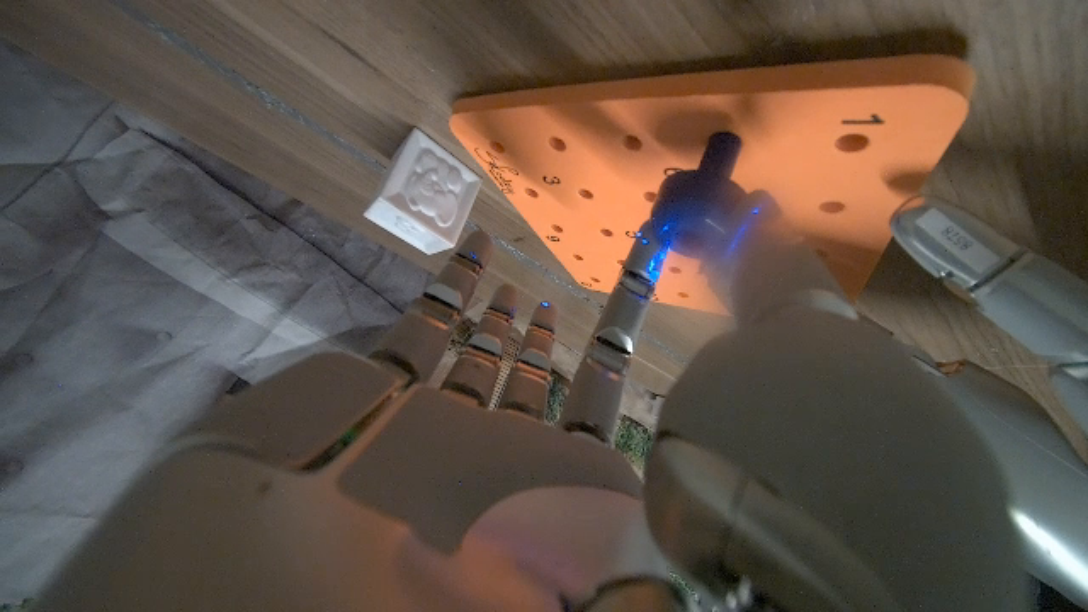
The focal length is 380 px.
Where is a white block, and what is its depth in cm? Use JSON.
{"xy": [420, 206], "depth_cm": 24.2}
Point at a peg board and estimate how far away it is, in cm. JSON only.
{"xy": [844, 126], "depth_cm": 12.1}
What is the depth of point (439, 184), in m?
0.25
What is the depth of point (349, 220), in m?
0.49
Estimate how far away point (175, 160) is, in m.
0.44
